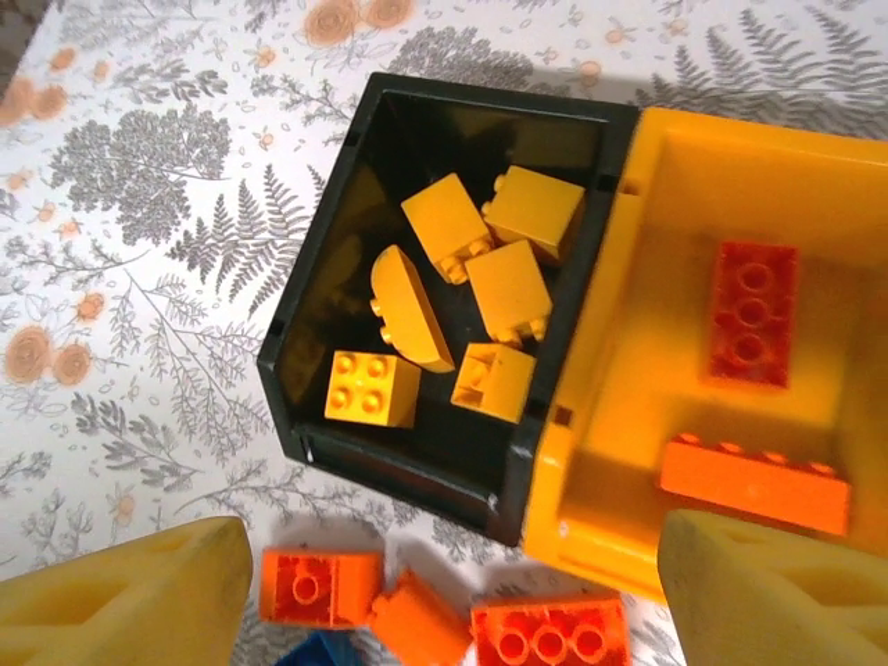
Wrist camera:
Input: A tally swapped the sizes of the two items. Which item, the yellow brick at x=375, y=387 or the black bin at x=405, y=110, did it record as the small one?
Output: the black bin
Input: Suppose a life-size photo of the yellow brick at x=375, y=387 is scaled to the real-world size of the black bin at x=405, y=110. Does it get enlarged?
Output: yes
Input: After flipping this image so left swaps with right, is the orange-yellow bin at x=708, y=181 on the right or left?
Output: left
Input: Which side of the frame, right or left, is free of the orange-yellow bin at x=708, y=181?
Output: left
